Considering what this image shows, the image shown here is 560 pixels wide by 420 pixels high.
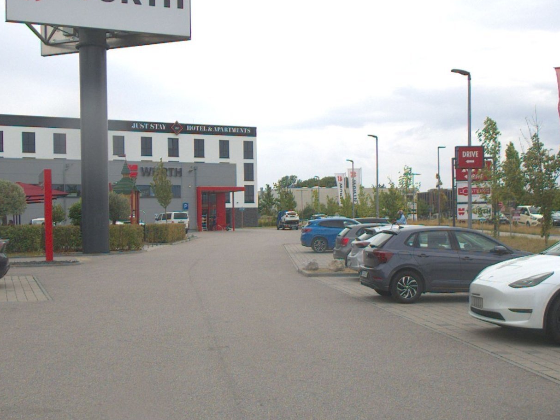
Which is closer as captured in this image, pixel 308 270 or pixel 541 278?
pixel 541 278

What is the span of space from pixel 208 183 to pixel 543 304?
223 feet

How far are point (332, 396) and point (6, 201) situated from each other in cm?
2841

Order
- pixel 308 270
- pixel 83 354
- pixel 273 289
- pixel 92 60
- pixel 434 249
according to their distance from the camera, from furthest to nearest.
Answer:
pixel 92 60
pixel 308 270
pixel 273 289
pixel 434 249
pixel 83 354

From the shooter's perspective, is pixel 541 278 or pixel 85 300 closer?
pixel 541 278

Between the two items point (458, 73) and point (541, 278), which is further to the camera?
point (458, 73)

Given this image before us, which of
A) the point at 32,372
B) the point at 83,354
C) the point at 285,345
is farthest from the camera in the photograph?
the point at 285,345

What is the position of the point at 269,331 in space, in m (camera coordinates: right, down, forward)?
(-0.16, 1.68, 10.75)

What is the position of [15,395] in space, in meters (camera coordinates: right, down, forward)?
(-2.37, 1.59, 6.52)

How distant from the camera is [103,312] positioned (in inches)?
510

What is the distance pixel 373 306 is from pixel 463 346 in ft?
15.0

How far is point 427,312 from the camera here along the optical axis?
1310 centimetres

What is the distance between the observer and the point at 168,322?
11.7m

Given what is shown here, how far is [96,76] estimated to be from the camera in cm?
3277

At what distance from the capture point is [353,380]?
289 inches

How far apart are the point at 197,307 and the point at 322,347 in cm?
506

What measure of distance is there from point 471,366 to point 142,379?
3577mm

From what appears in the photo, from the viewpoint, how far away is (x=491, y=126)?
111ft

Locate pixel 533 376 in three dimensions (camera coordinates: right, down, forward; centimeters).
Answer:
(256, 161, 770)

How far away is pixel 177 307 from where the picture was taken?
45.7 feet

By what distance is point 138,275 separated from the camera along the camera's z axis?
2168cm

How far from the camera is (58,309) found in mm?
13383

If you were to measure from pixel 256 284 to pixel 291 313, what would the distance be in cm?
586
